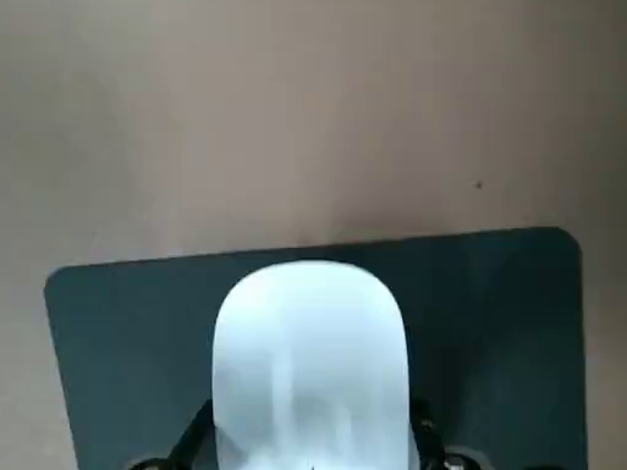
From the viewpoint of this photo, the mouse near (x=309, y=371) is 143 mm away.
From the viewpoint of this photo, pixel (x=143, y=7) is 182 mm away.
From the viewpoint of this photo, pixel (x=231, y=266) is 186 mm away.
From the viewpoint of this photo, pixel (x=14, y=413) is 210 mm away.
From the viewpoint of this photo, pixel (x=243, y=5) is 176 mm away.
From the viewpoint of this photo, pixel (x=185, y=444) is 120 mm away.
